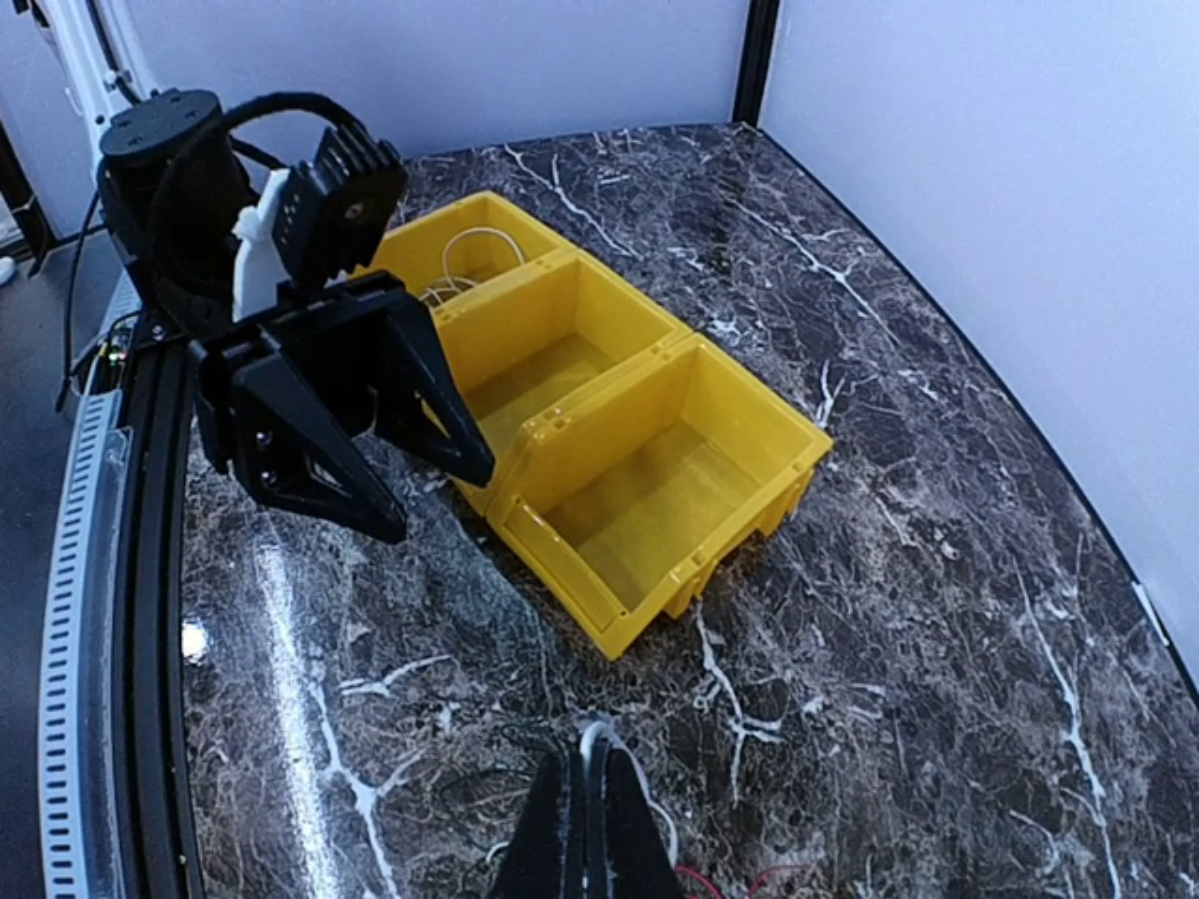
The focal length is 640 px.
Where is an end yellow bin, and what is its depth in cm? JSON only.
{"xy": [677, 459], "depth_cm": 45.1}
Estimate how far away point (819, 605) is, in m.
0.390
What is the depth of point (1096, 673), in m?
0.350
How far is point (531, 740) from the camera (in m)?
0.337
